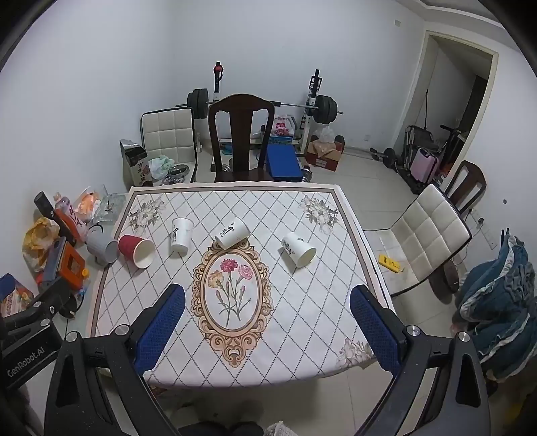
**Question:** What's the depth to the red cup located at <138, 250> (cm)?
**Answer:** 49.0 cm.

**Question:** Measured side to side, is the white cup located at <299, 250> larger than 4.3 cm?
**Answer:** Yes.

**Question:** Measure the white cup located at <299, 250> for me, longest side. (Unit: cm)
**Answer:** 10.1 cm.

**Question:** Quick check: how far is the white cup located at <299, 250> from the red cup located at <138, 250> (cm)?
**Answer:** 44.5 cm.

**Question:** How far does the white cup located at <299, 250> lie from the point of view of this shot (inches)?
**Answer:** 21.7 in.

